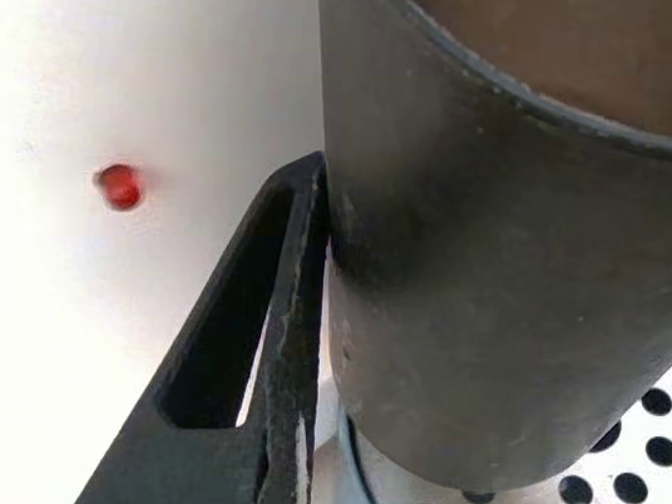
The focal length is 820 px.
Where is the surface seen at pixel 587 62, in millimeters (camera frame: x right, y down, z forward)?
(44, -33, 137)

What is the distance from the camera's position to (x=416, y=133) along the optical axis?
0.082m

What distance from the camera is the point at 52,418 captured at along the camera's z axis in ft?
0.676

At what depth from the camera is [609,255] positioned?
0.082m

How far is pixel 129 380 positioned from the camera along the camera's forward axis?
194 millimetres

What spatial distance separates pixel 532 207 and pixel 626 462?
145 millimetres

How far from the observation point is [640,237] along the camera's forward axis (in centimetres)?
7.9

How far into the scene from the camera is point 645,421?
208mm

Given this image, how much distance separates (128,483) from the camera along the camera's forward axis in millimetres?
85

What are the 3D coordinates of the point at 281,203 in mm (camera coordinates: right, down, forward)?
(-7, -7, 119)

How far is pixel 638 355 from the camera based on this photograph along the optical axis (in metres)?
0.103

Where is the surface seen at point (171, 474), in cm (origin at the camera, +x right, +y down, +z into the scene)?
(-1.6, 2.2, 8.5)

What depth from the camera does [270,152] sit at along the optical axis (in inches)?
6.08

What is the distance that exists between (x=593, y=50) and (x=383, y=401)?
0.070 m
